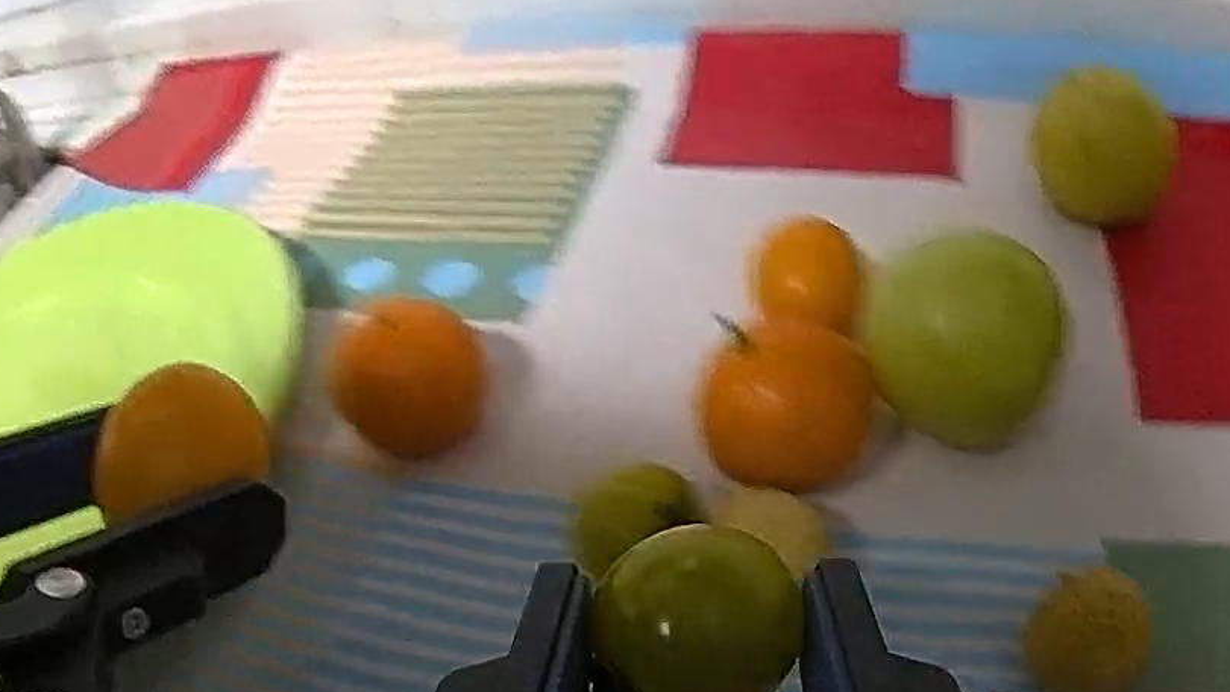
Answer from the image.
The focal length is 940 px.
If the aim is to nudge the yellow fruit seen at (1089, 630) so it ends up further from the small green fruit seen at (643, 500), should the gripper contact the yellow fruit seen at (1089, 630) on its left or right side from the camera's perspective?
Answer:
Left
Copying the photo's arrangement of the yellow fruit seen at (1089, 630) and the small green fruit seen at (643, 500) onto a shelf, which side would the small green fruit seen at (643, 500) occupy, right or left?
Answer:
Left
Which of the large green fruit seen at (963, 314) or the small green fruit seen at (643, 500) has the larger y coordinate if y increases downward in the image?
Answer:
The small green fruit
